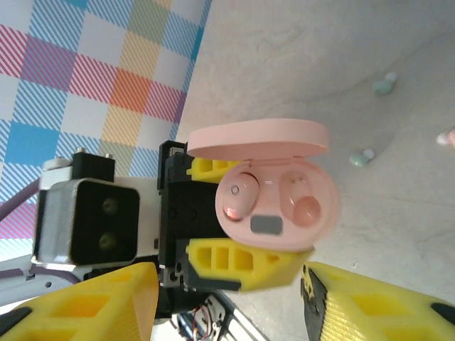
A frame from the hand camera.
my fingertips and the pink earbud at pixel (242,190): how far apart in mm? about 45 mm
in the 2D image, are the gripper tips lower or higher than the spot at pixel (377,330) higher
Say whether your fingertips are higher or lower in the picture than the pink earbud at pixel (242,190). lower
